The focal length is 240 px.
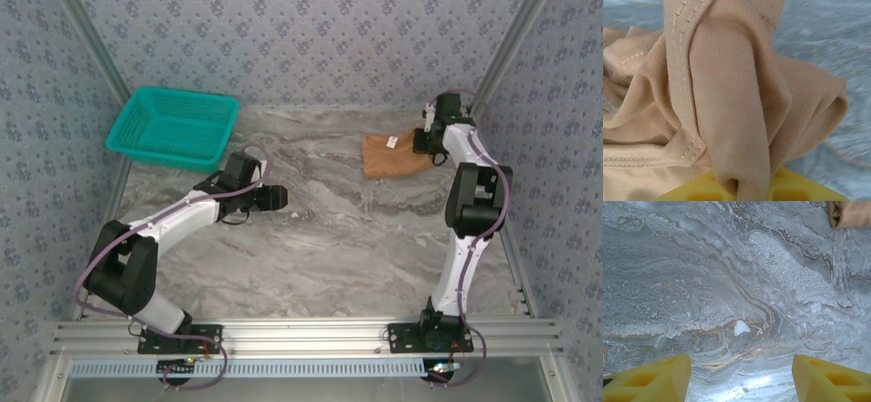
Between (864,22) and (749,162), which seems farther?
(864,22)

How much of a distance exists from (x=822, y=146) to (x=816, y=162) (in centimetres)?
1.1

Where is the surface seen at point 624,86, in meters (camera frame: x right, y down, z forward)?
(-0.065, -0.008, 0.139)

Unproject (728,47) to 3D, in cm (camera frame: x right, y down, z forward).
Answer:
(-0.2, -1.5, 6.6)

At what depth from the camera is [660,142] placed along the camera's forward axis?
12.9 cm

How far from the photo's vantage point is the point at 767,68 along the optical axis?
0.073 metres

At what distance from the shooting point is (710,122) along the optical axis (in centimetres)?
6.7

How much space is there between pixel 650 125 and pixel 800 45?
0.108 metres

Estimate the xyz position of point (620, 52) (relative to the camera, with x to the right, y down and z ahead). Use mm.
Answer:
(-65, -27, 134)

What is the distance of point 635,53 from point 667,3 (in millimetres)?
70

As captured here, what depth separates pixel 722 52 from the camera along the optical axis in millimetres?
65

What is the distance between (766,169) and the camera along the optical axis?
63mm

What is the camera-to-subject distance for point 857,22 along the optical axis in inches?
6.12

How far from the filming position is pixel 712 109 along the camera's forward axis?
0.216 feet

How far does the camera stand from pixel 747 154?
0.062 metres

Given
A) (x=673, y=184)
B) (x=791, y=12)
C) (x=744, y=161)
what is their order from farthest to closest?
(x=791, y=12)
(x=673, y=184)
(x=744, y=161)

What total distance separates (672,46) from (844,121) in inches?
5.02

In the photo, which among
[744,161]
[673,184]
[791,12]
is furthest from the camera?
[791,12]

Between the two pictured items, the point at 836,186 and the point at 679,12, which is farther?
the point at 836,186

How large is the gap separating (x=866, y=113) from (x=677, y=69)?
133 mm

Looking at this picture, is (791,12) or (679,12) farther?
(791,12)

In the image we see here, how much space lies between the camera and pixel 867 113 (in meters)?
0.155
